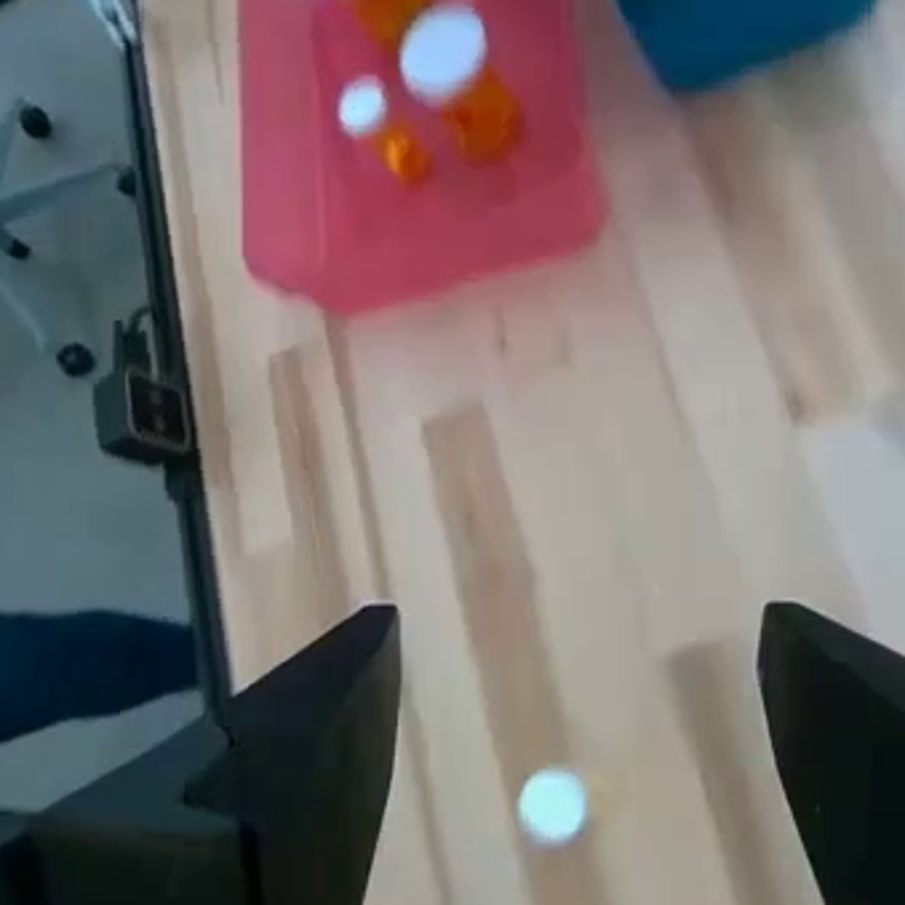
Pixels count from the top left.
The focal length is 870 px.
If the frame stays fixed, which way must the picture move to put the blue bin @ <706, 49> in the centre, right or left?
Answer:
left
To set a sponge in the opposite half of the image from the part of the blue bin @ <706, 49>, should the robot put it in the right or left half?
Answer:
left
